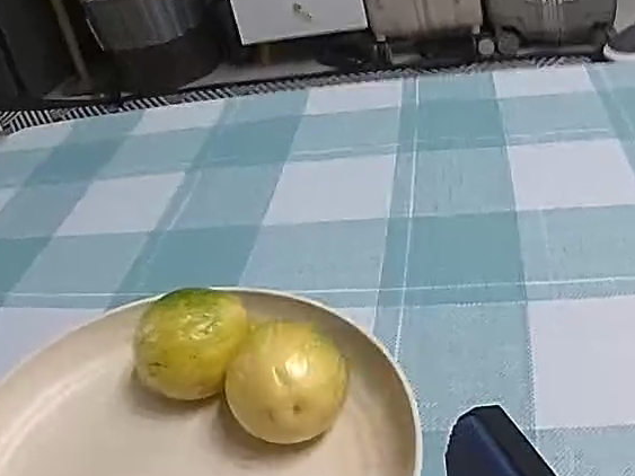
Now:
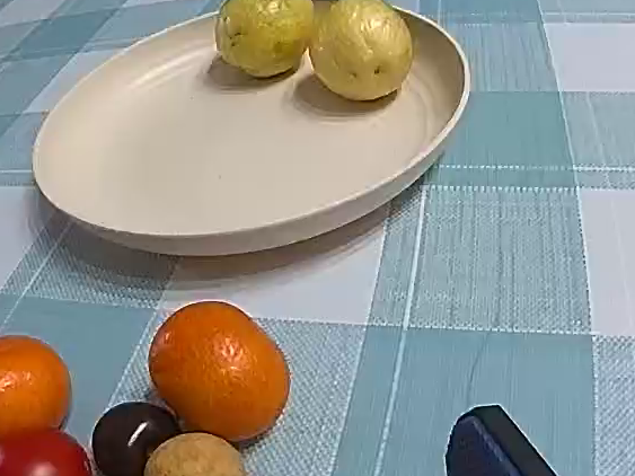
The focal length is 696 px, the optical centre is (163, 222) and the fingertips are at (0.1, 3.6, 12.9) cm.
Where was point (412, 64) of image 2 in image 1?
[347, 391]
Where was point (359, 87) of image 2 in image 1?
[279, 430]
